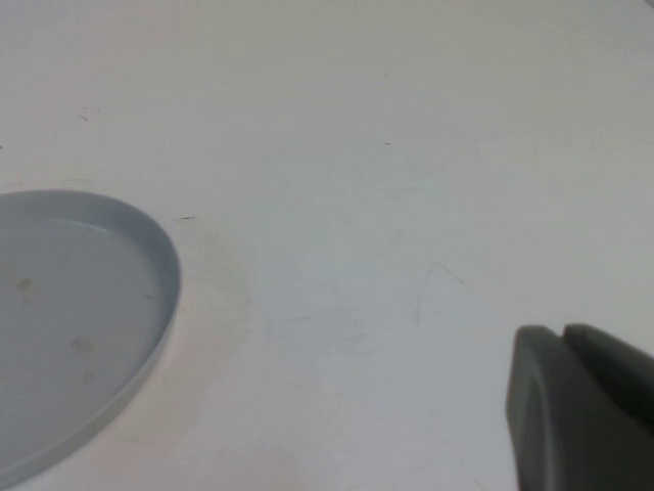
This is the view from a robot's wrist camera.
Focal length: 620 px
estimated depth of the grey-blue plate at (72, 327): 303 millimetres
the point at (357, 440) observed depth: 257 millimetres
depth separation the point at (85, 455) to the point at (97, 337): 46 millimetres
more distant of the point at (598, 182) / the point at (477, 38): the point at (477, 38)
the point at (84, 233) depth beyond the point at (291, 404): 81 millimetres
